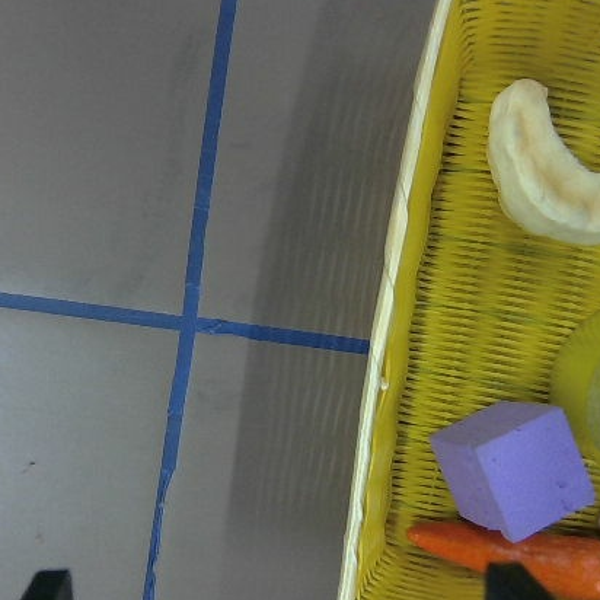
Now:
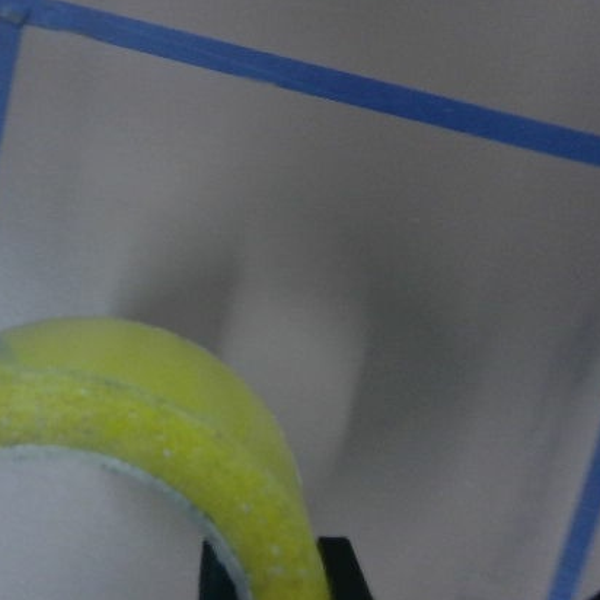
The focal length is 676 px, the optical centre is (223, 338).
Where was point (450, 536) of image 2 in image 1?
[135, 177]
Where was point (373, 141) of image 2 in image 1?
out of view
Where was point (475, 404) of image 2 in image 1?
[135, 96]
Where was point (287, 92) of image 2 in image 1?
out of view
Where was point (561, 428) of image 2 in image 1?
[186, 105]
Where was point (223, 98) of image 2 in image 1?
out of view
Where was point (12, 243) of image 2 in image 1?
out of view
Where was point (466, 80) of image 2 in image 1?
out of view
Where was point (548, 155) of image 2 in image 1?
out of view
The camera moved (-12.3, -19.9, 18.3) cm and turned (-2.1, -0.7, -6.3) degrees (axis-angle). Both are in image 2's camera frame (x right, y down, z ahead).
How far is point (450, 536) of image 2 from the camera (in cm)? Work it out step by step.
Same point in image 1: (135, 177)
Lens distortion: small
With the camera's turn undone = (135, 177) rotated by (2.1, 0.7, 6.3) degrees = (162, 143)
Parallax in y = 143 - 536 = -393 px
Pixels from centre = 143 - 338 = -195 px
Depth = (focal length * move down - pixels from centre * move ahead) / parallax = (676 * (-19.9) - (-195) * 18.3) / (-393) = (-13452.4 - (-3568.5)) / (-393) = -9883.9 / (-393) = 25.1 cm
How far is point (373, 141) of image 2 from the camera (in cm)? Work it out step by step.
Same point in image 1: out of view, so can't triangulate
Depth ~ 23.1 cm
